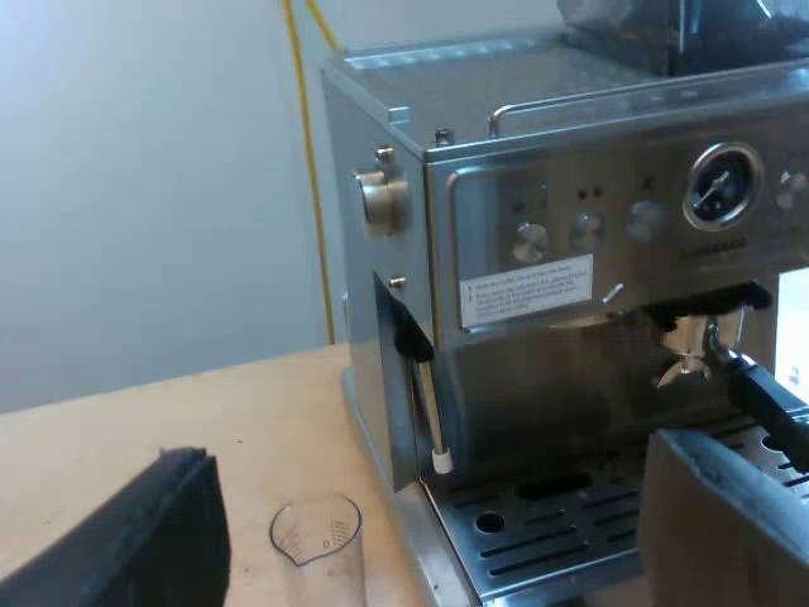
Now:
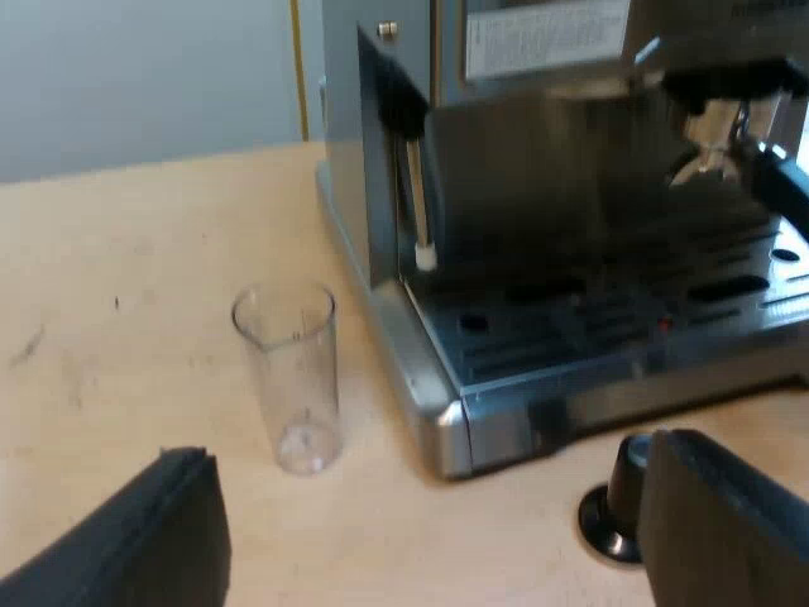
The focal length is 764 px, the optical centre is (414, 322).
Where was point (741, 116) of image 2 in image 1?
[711, 326]
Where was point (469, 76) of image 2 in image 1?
[465, 325]
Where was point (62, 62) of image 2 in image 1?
[112, 282]
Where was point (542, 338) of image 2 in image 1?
[555, 535]
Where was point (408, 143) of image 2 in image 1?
[421, 365]
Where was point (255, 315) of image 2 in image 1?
[290, 530]
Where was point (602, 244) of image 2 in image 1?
[605, 439]
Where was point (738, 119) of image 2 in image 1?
[709, 328]
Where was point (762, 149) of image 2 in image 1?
[733, 356]
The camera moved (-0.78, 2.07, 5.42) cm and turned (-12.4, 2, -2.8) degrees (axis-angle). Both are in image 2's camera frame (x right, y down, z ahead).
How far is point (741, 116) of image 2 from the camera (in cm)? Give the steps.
Same point in image 1: (711, 326)
Lens distortion: small
Without the rotation = (711, 326) rotated by (12.4, -2, 2.8) degrees = (690, 173)
Shift in y = 173 - 116 = 57 px
Pixels from centre = 173 - 322 = -149 px
Depth = (focal length * move down - pixels from centre * move ahead) / shift = (764 * 2.07 - (-149) * 5.42) / 57 = (1581.48 - (-807.58)) / 57 = 2389.06 / 57 = 41.9 cm
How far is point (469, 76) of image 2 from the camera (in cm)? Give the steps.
Same point in image 1: (465, 325)
Lens distortion: small
Without the rotation = (465, 325) rotated by (12.4, -2, 2.8) degrees = (443, 159)
Shift in y = 159 - 76 = 83 px
Pixels from centre = 159 - 322 = -163 px
Depth = (focal length * move down - pixels from centre * move ahead) / shift = (764 * 2.07 - (-163) * 5.42) / 83 = (1581.48 - (-883.46)) / 83 = 2464.94 / 83 = 29.7 cm
